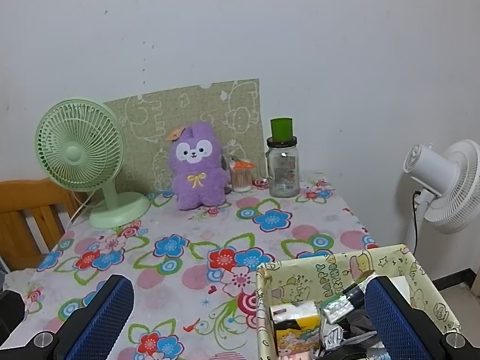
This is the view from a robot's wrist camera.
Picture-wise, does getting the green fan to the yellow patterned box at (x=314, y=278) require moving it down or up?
Down.
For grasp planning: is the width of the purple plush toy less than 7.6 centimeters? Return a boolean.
False
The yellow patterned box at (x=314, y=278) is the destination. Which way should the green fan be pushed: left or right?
Right.
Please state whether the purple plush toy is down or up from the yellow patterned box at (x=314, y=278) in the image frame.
Up.
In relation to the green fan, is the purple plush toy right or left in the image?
Right.
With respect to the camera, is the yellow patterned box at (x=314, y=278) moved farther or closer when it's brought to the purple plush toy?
Farther.
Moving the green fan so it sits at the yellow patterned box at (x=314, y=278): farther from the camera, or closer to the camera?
Closer.
